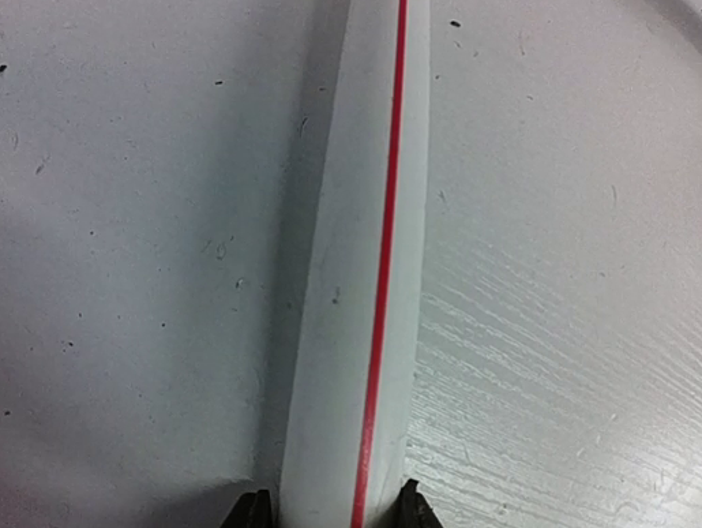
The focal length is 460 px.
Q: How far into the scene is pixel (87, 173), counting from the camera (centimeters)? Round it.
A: 10 cm
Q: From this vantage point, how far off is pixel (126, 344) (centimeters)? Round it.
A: 9 cm
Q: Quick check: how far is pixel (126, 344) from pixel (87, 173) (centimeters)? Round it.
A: 4 cm
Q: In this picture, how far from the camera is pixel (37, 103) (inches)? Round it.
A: 4 in
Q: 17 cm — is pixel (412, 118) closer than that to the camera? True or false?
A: True
